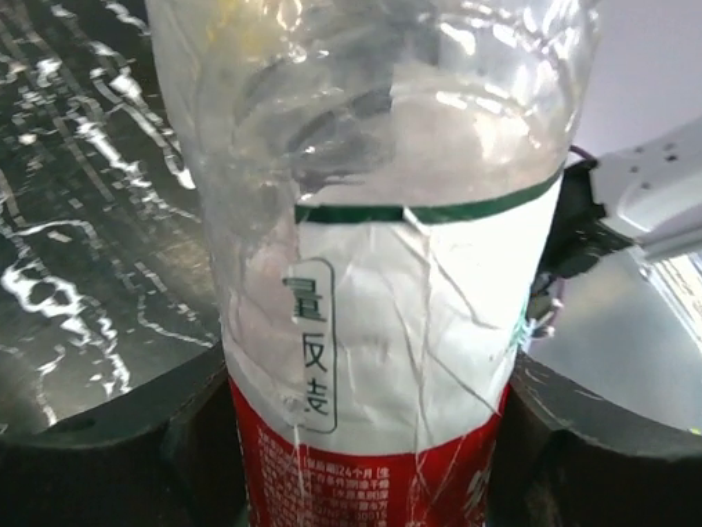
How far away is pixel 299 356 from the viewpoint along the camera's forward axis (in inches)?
3.03

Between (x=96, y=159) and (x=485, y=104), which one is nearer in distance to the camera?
(x=485, y=104)

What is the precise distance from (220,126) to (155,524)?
0.174 ft

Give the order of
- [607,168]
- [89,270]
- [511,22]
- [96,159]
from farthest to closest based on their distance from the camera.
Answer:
[607,168] → [96,159] → [89,270] → [511,22]

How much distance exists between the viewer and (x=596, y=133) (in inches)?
30.12

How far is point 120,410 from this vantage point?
0.08 m

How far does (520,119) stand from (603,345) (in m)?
0.67

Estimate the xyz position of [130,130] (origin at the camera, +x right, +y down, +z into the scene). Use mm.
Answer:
(-153, -92, 377)

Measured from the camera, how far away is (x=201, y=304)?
370mm

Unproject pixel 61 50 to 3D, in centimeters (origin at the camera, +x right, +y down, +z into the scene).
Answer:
(-19.4, -14.3, 36.5)

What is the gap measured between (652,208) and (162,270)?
371mm

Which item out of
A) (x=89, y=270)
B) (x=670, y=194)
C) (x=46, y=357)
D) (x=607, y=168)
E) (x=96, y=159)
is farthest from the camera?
(x=607, y=168)

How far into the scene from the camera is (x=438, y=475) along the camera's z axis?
0.08m

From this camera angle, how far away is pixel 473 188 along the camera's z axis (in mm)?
69

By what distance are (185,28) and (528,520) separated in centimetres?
8.7

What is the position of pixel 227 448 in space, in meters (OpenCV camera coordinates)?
(-0.022, 0.033, 0.096)

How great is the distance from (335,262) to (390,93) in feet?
0.07

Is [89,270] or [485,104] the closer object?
[485,104]

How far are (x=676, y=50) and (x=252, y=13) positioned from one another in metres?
0.76

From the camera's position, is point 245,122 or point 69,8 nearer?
point 245,122

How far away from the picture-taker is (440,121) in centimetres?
6.8

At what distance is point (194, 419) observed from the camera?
0.08m

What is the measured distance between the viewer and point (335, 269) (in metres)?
0.07
